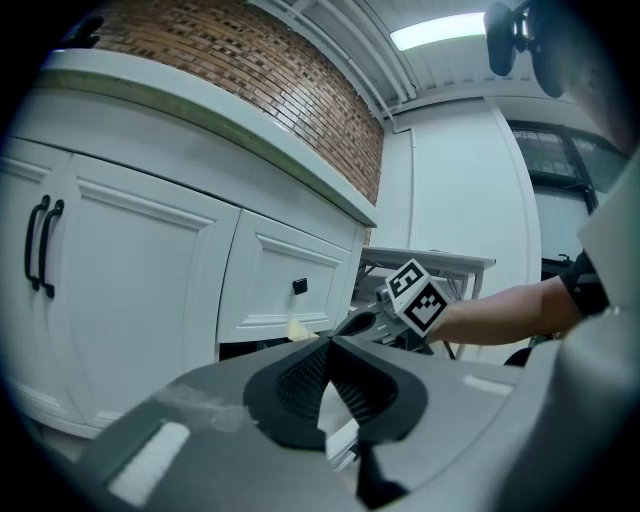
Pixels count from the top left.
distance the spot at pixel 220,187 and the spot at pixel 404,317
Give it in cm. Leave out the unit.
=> 30.5
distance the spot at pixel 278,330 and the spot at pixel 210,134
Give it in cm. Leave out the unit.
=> 35.6
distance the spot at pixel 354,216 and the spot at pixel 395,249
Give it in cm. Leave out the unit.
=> 27.6
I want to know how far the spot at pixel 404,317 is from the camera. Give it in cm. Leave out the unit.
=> 16.9
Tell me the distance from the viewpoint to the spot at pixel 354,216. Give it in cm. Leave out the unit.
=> 38.1
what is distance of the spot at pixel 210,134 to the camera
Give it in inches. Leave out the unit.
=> 6.0
